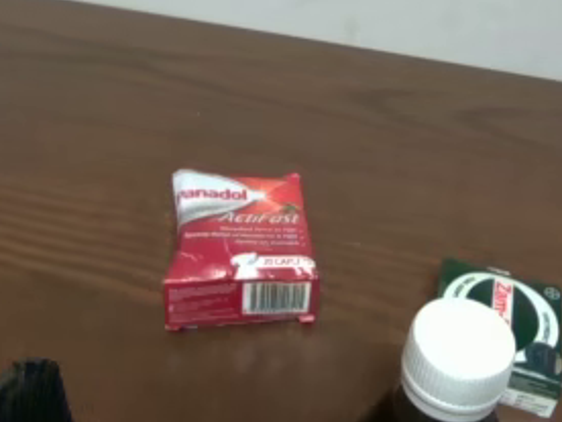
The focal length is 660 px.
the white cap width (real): 2.8 cm
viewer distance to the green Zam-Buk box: 31.7 cm
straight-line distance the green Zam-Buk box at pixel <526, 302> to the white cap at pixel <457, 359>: 15.3 cm
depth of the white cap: 17.5 cm
